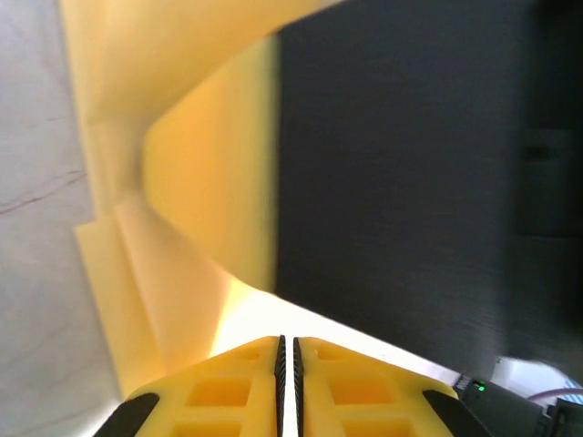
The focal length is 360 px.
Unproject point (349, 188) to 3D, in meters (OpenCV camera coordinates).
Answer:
(0.008, -0.004, 0.046)

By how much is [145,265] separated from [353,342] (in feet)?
0.392

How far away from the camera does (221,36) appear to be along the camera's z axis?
0.278ft

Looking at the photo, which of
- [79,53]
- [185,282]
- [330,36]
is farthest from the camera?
[185,282]

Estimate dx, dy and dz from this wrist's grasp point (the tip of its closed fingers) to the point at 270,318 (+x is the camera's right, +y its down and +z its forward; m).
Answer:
(-0.006, -0.002, 0.029)

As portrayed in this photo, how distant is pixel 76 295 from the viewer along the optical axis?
0.244 feet

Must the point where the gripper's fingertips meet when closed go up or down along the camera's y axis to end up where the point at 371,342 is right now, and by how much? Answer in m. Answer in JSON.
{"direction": "down", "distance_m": 0.029}

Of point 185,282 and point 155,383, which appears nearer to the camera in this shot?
point 155,383

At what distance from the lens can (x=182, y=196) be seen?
62mm

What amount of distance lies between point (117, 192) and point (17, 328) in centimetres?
3.2

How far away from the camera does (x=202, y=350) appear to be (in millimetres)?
103

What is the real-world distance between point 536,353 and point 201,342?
8.1 cm

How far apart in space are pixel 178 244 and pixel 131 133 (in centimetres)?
2.9

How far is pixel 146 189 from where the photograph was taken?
0.244 feet

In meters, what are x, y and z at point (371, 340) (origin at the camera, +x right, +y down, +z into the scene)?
(0.044, 0.063, 0.185)

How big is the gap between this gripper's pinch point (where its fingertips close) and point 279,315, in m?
0.033

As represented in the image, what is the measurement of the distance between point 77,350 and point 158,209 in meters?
0.038

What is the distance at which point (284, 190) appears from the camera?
4.8 centimetres

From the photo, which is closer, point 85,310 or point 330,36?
point 330,36

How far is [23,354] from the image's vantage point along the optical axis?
0.070m

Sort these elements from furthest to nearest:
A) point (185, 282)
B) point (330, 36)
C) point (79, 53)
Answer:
point (185, 282)
point (79, 53)
point (330, 36)

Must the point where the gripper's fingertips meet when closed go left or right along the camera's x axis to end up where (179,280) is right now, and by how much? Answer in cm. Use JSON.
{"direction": "left", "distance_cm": 2.8}

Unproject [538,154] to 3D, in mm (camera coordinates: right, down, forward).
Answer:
(32, -8, 45)

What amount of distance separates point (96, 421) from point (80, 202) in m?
0.054

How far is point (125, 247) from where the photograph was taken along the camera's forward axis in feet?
0.261

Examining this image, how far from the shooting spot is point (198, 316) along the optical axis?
9.9 centimetres

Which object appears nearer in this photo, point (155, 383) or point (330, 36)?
point (330, 36)
